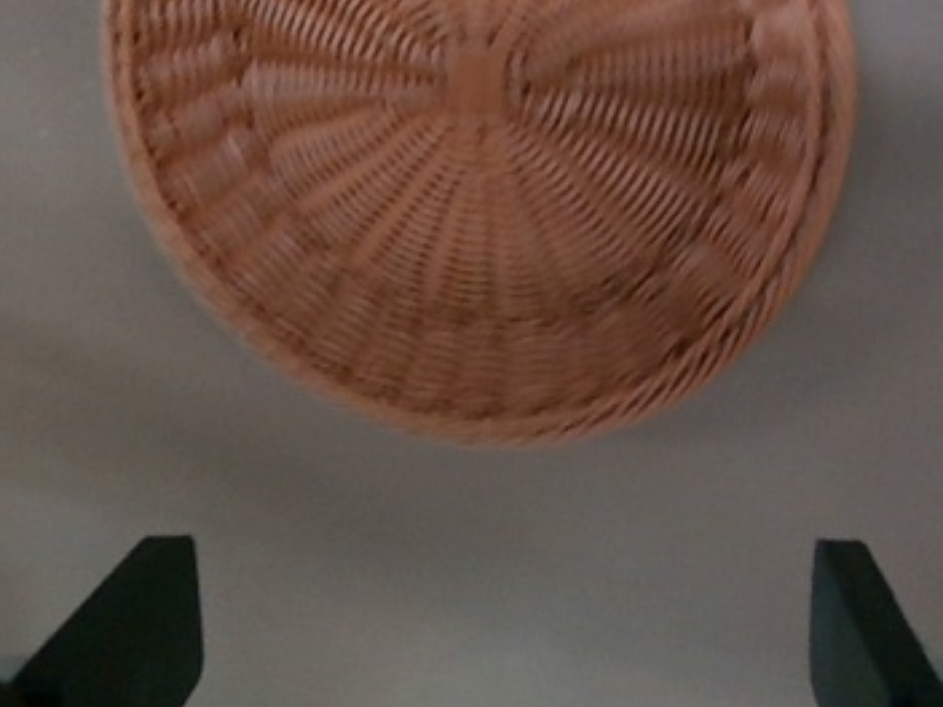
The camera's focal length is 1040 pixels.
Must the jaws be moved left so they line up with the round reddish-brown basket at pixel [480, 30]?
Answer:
Yes.
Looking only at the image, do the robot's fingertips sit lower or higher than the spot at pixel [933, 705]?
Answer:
Higher.
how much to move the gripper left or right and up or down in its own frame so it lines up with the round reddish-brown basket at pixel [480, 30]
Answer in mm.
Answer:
31 millimetres to the left and 84 millimetres up.
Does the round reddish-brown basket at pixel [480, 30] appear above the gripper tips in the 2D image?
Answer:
Yes.
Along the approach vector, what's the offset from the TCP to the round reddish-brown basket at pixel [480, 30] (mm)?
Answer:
Around 278 millimetres.
